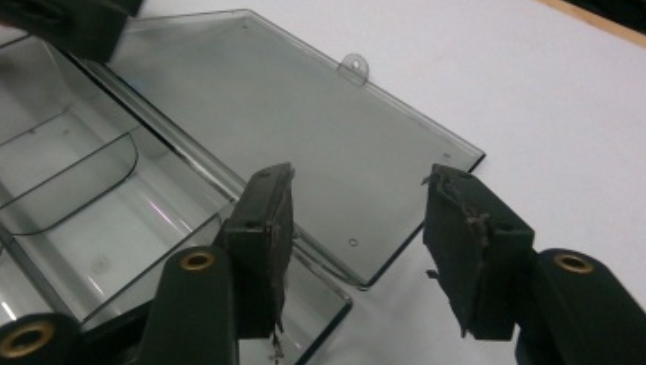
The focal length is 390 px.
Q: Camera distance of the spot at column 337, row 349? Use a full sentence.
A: The spot at column 337, row 349 appears at a camera distance of 149 millimeters.
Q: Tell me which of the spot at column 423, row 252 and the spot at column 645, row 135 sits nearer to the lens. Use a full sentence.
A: Of the spot at column 423, row 252 and the spot at column 645, row 135, the one in front from the camera's view is the spot at column 423, row 252.
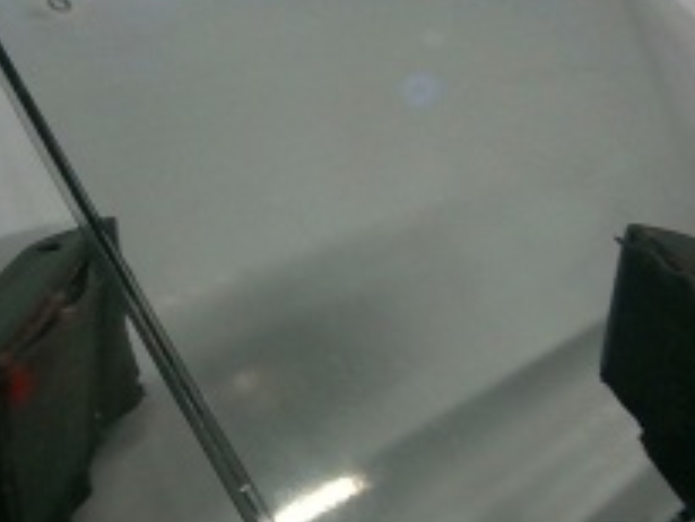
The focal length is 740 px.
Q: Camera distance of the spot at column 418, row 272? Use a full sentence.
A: The spot at column 418, row 272 appears at a camera distance of 129 millimeters.
